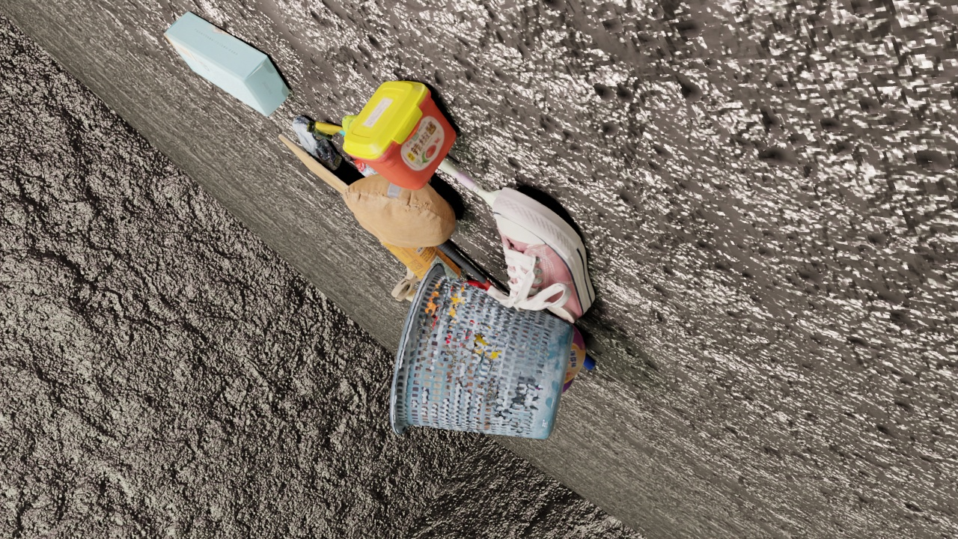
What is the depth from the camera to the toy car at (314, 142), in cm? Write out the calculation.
Opposite edges: (294, 117), (338, 168)
True span across the view ≈ 10.0 cm
Span in the image = √((338 - 294)² + (168 - 117)²) = 67 px
Focal length ≈ 690 px
Depth = focal length · true span / span in the image = 690 · 10.0 / 67 = 103.0 cm
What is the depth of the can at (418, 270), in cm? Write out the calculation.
Opposite edges: (382, 243), (460, 274)
True span across the view ≈ 13.6 cm
Span in the image = √((460 - 382)² + (274 - 243)²) = 84 px
Depth = focal length · true span / span in the image = 690 · 13.6 / 84 = 111.7 cm
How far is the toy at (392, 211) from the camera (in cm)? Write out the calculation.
Opposite edges: (344, 201), (455, 223)
True span across the view ≈ 15.2 cm
Span in the image = √((455 - 344)² + (223 - 201)²) = 113 px
Depth = focal length · true span / span in the image = 690 · 15.2 / 113 = 92.8 cm
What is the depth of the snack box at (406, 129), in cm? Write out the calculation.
Opposite edges: (341, 120), (430, 178)
True span across the view ≈ 10.6 cm
Span in the image = √((430 - 341)² + (178 - 120)²) = 106 px
Depth = focal length · true span / span in the image = 690 · 10.6 / 106 = 69.0 cm
